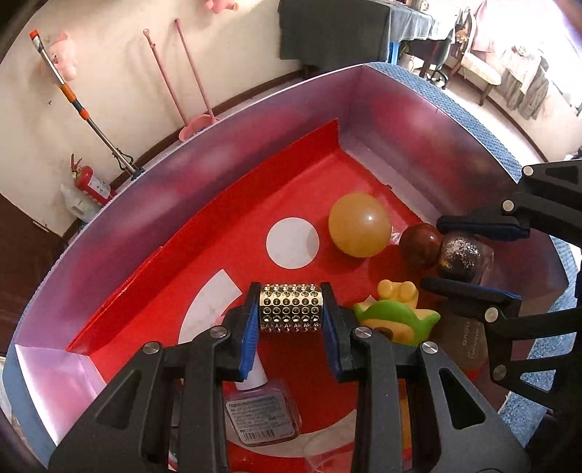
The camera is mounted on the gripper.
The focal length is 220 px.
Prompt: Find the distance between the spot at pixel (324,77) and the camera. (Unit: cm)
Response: roughly 10.5 centimeters

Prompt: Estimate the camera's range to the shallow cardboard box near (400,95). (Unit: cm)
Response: roughly 10.9 centimeters

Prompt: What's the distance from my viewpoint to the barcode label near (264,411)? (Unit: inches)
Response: roughly 3.3 inches

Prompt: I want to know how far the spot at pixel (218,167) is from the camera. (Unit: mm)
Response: roughly 105 millimeters

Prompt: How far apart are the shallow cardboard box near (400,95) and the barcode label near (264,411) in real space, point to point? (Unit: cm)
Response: roughly 19.3 centimeters

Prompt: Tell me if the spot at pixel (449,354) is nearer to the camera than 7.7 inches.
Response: yep

